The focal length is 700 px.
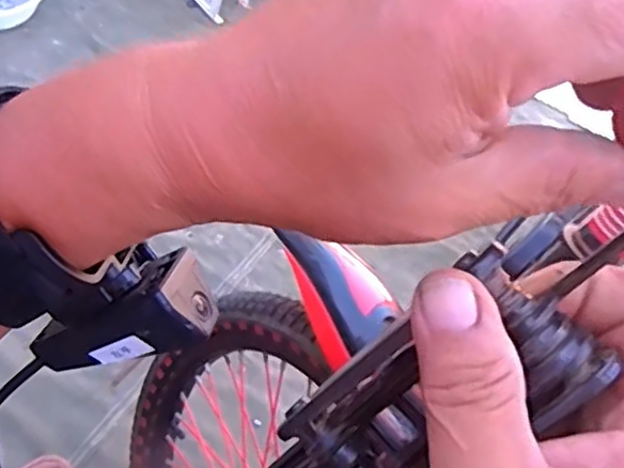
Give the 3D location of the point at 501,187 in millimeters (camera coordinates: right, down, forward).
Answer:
(47, -12, 196)

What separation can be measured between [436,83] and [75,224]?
0.351ft

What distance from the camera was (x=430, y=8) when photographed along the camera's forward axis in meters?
0.162

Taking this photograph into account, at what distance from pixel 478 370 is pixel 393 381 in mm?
34

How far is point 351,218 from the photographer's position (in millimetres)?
192

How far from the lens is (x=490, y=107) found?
170 millimetres

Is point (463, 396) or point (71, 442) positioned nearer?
point (463, 396)

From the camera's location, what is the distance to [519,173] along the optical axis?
0.644ft

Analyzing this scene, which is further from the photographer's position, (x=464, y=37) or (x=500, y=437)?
(x=500, y=437)

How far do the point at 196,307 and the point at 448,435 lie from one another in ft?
0.342

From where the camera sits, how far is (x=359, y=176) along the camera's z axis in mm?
180

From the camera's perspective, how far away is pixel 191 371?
2.731 ft

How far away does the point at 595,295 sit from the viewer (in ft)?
0.700

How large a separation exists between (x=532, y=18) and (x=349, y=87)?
0.040m

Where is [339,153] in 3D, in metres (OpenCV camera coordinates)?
(0.006, -0.020, 0.176)

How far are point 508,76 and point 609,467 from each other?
100 mm

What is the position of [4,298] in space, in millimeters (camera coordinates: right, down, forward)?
(-101, 22, 217)

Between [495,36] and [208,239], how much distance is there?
44.24 inches

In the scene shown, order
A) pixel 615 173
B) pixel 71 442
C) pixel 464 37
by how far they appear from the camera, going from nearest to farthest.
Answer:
1. pixel 464 37
2. pixel 615 173
3. pixel 71 442

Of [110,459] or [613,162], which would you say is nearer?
[613,162]

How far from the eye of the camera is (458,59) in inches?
6.43

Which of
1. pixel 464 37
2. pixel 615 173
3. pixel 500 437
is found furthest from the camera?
pixel 615 173

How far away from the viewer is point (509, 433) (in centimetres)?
18.5
